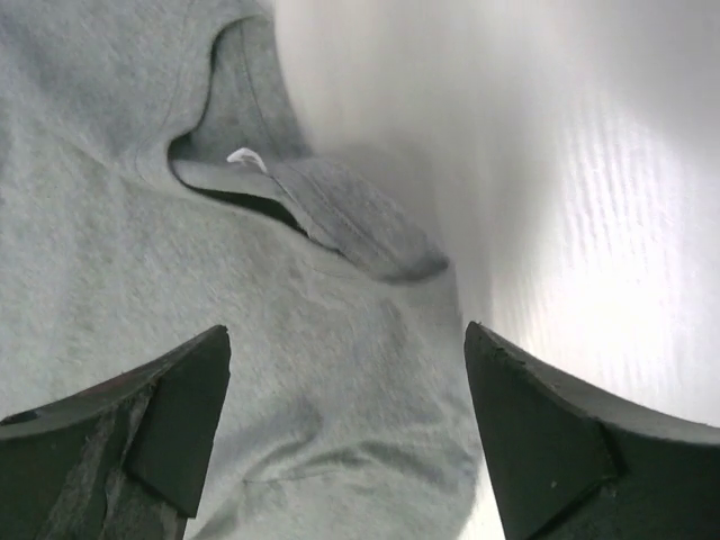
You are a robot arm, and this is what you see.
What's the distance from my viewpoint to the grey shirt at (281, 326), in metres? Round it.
I'd say 0.24 m.
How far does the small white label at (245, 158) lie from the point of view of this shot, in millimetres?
Roughly 209 mm.
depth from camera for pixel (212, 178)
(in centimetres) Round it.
That's 20 cm.
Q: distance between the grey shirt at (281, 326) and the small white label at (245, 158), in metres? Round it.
Roughly 0.09 m in a straight line.
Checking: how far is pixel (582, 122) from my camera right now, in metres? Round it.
Roughly 0.17 m from the viewpoint.
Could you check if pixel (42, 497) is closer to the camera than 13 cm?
Yep
